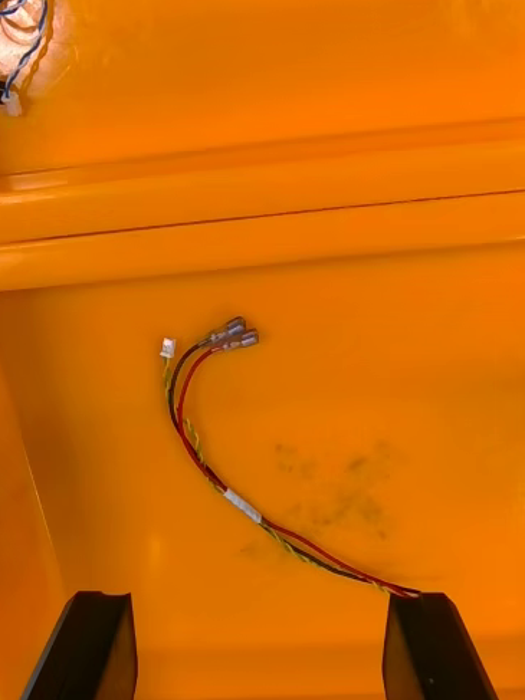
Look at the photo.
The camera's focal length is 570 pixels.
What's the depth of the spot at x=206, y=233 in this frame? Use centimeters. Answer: 17.3 cm
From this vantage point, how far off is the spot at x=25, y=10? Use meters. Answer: 0.208 m
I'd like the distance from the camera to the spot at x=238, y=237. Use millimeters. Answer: 173 mm
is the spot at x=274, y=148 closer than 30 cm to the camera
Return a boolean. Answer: true
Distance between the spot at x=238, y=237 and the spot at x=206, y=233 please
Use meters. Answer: 0.010 m
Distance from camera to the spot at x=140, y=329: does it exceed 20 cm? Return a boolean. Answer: true
